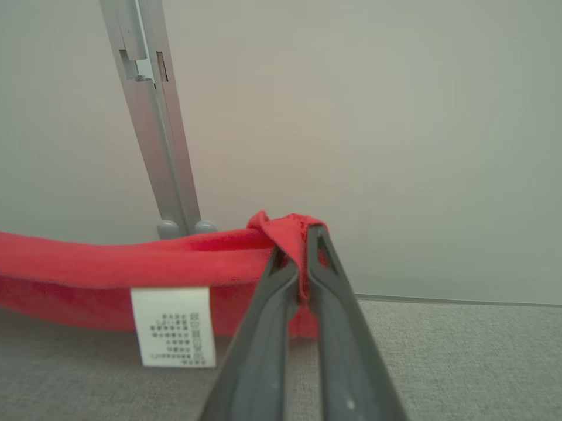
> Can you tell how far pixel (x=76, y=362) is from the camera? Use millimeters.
That's 186 millimetres.
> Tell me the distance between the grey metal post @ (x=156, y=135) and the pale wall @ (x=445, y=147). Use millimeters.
About 417 millimetres, straight-line.
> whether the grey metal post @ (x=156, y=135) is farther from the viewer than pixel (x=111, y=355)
yes
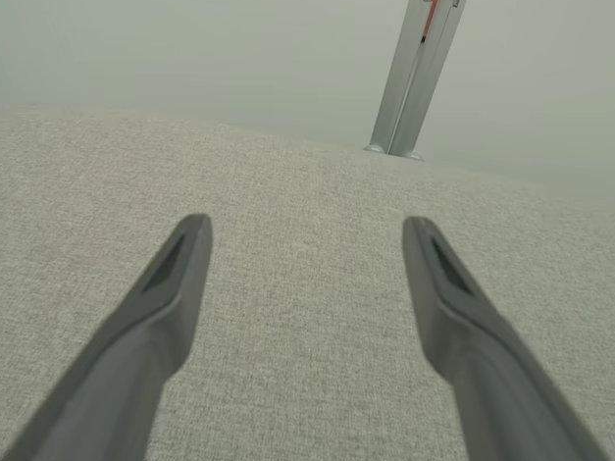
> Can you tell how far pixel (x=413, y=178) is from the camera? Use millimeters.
That's 419 millimetres.
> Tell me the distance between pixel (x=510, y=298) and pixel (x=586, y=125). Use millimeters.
About 573 millimetres, straight-line.
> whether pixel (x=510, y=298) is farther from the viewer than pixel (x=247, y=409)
yes
